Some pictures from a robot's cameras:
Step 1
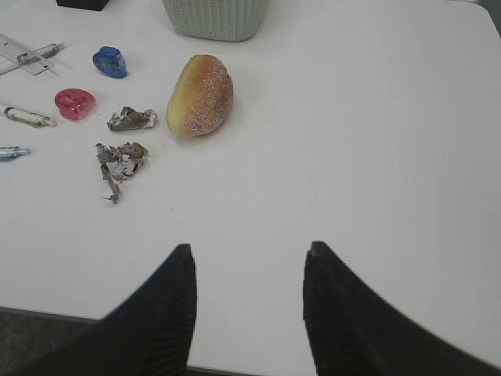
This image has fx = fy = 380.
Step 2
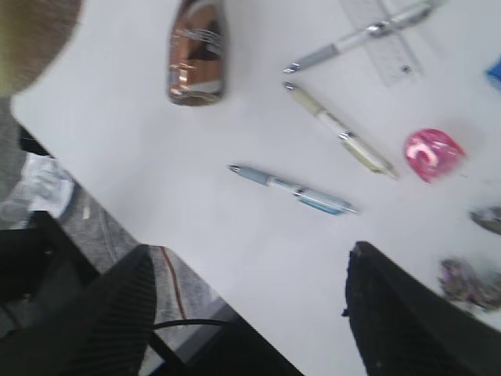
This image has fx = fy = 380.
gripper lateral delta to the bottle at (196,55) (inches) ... left by 1.9
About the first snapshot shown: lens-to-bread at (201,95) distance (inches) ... 15.9
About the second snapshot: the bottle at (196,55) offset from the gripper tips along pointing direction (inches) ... 12.3
